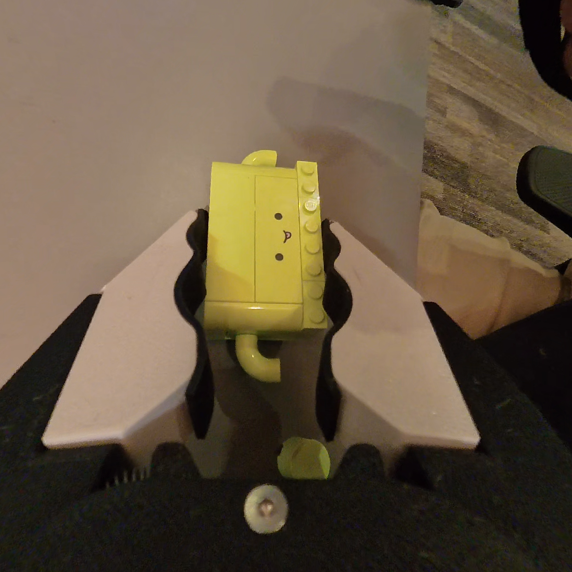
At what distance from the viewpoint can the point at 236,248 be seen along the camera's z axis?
0.123m

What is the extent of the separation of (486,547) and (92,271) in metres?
0.138

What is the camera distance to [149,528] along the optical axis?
5.0cm

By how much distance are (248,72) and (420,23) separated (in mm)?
169

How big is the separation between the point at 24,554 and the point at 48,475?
0.041 feet

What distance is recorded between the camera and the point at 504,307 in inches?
10.99

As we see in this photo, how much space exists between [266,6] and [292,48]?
0.107 feet

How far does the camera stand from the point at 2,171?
134 millimetres

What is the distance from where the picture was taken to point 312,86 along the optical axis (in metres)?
0.210

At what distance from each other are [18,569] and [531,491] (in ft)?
0.231

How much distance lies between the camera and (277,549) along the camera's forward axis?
0.163 ft

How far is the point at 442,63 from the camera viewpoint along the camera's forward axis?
4.819 ft

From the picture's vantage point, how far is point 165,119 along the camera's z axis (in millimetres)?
166

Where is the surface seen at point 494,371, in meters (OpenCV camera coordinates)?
(0.041, 0.017, 0.078)

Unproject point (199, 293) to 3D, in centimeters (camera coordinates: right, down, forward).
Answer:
(-2.5, 0.2, 10.4)

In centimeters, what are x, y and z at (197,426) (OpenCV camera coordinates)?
(-1.8, 2.7, 7.5)

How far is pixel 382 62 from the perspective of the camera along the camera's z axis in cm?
24.2
